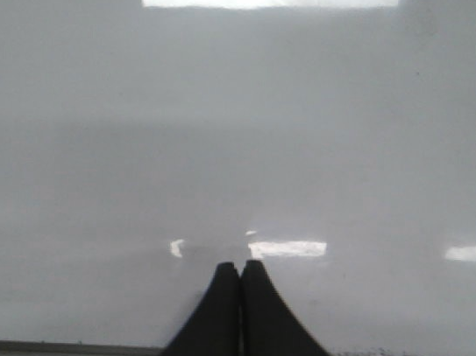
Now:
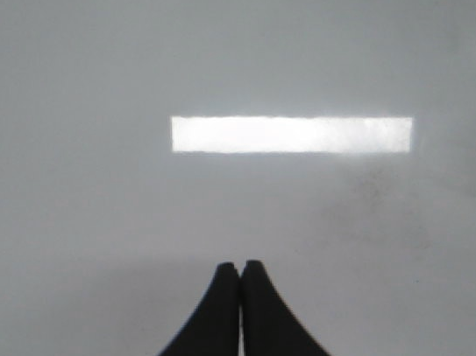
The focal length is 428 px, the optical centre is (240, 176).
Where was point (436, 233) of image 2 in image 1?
[450, 15]
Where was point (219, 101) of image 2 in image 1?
out of view
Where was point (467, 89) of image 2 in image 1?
out of view
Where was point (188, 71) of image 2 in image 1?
out of view
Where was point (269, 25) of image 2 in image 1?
out of view
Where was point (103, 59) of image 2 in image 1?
out of view
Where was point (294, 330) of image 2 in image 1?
on the gripper
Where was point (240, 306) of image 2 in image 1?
on the gripper
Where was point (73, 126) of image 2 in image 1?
out of view
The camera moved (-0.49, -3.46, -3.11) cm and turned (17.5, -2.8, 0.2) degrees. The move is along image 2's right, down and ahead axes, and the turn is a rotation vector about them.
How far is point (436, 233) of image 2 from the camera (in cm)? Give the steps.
Same point in image 1: (450, 15)
Lens distortion: small
With the camera's turn undone = (450, 15) rotated by (-17.5, 2.8, -0.2) degrees = (462, 150)
Disparity in y = 150 − 233 = -83 px
Pixels from centre = 150 − 176 = -26 px
Depth = (focal length × move down − pixels from centre × move ahead) ÷ disparity = (428 × (-3.46) − (-26) × (-3.11)) ÷ (-83) = (-1480.88 − 80.86) ÷ (-83) = -1561.74 ÷ (-83) = 18.8 cm
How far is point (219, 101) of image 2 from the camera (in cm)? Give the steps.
Same point in image 1: out of view, so can't triangulate
Depth ≈ 21.6 cm
